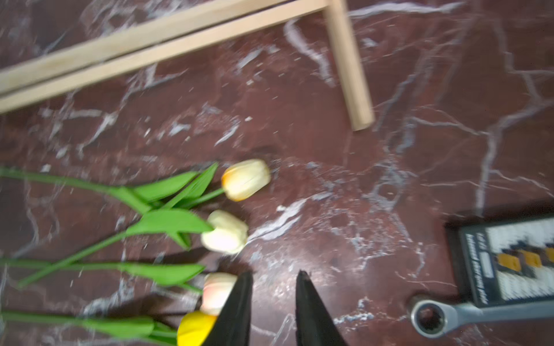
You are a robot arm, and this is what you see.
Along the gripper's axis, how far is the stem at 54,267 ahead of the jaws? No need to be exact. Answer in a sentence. Ignoring sideways offset, the stem at 54,267 is ahead of the fingertips along the gripper's pointing direction by 98 millimetres.
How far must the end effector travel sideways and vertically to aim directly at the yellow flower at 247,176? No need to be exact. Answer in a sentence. To aim the arm at the yellow flower at 247,176, jog it 25 millimetres left and 1 millimetre up.
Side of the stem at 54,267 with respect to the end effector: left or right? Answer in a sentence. With the gripper as reference, the stem at 54,267 sits to the left.
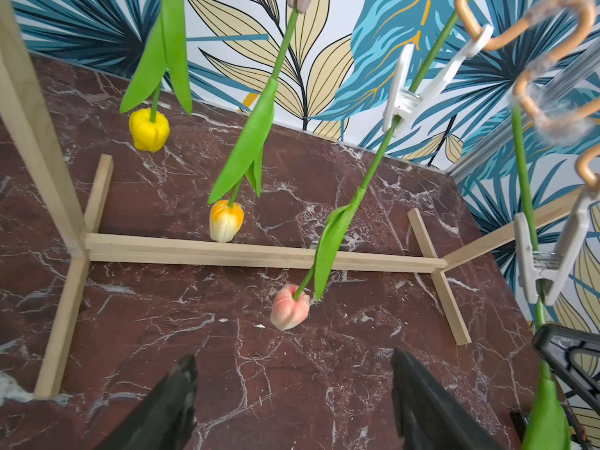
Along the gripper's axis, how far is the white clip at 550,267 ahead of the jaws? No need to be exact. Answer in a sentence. Ignoring sideways offset, the white clip at 550,267 is ahead of the fingertips along the gripper's pointing direction by 65 millimetres.
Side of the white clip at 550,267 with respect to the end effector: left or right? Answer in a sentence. With the gripper as reference, the white clip at 550,267 sits to the right.
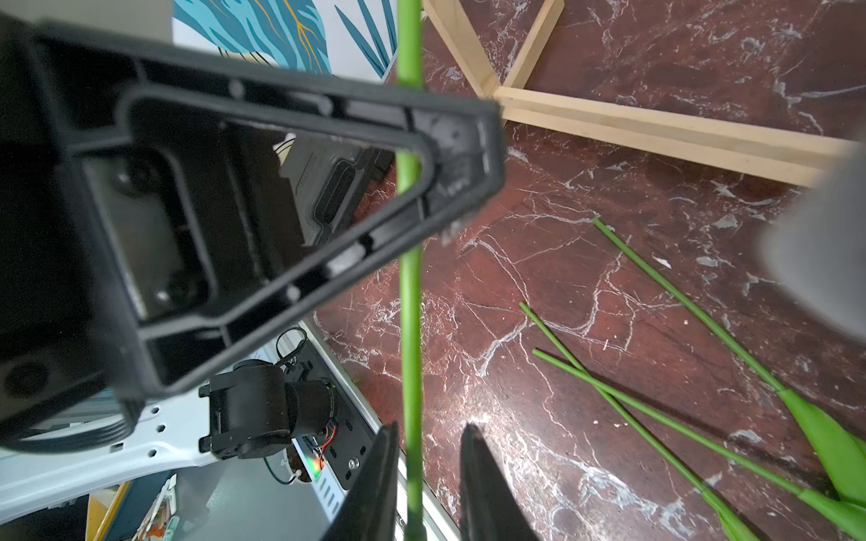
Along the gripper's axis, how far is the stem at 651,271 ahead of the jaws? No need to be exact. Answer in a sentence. Ignoring sideways offset, the stem at 651,271 is ahead of the fingertips along the gripper's pointing direction by 166 millimetres.
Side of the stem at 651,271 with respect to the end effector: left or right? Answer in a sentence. With the gripper as reference, the stem at 651,271 sits to the right.
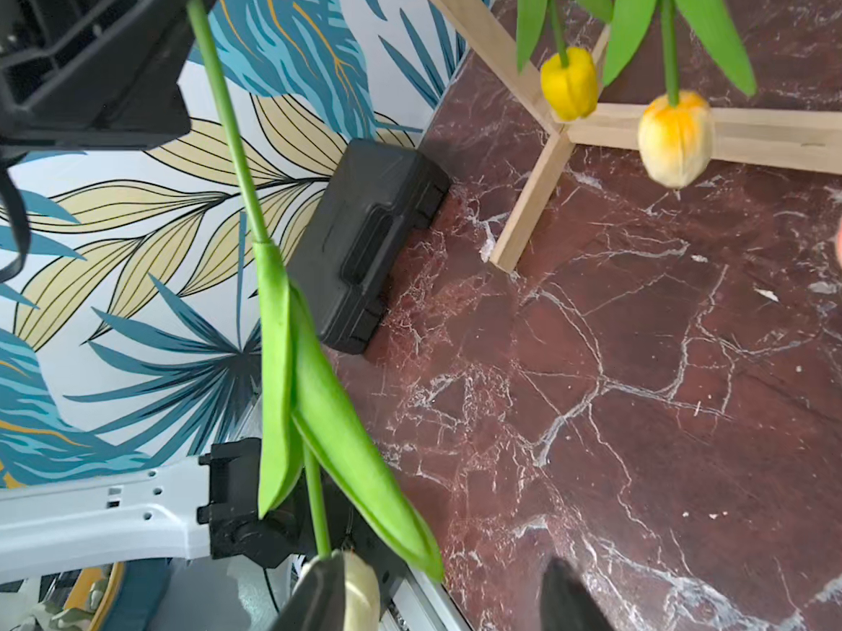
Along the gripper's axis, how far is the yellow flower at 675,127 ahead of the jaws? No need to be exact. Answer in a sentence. Ignoring sideways offset, the yellow flower at 675,127 is ahead of the fingertips along the gripper's pointing direction by 190 millimetres.
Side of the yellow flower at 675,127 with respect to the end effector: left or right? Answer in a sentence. With the gripper as reference, the yellow flower at 675,127 sits to the right.
